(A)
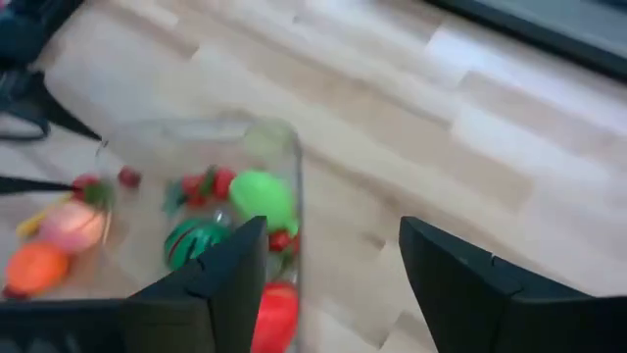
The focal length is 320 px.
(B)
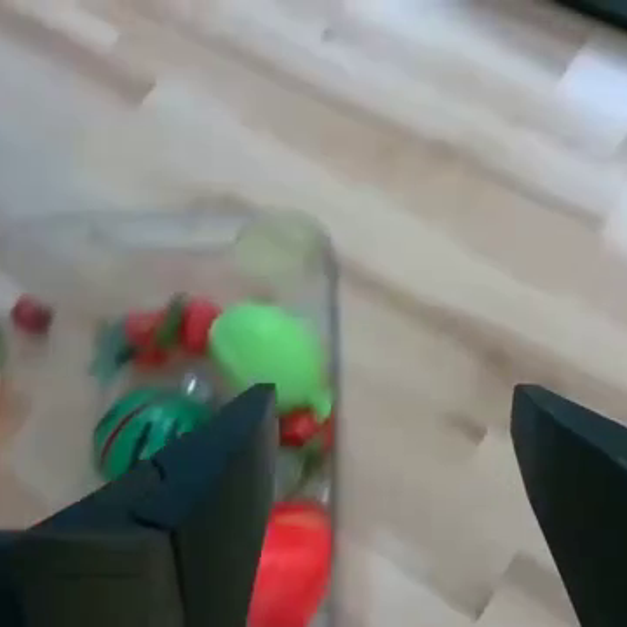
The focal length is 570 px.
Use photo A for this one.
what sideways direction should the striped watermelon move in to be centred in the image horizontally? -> right
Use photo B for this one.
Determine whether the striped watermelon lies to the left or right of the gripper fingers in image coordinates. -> left
